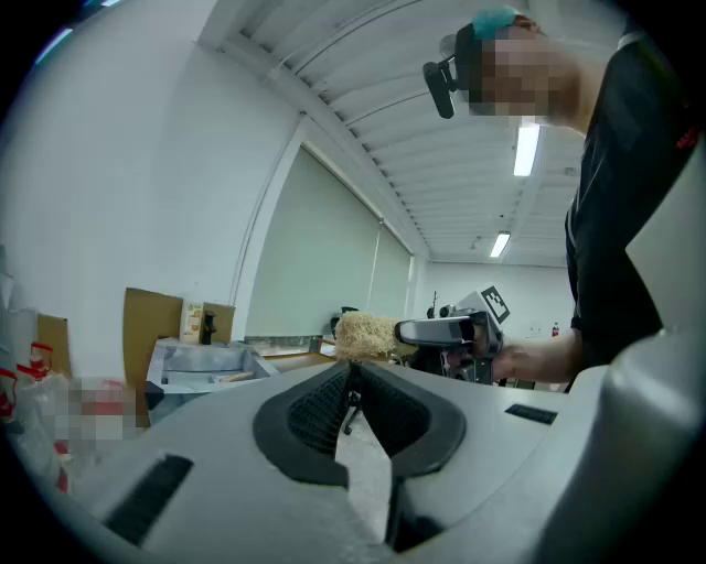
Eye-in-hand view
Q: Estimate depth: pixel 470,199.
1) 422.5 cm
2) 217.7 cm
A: 2
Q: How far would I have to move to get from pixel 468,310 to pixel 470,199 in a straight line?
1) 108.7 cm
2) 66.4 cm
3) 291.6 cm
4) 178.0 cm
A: 3
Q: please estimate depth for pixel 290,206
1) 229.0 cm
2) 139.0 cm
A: 2
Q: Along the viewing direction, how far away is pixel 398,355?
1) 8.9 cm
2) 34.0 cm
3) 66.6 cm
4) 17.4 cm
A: 4
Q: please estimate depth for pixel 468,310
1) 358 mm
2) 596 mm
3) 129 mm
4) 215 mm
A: 4
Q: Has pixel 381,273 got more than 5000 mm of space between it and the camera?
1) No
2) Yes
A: 1
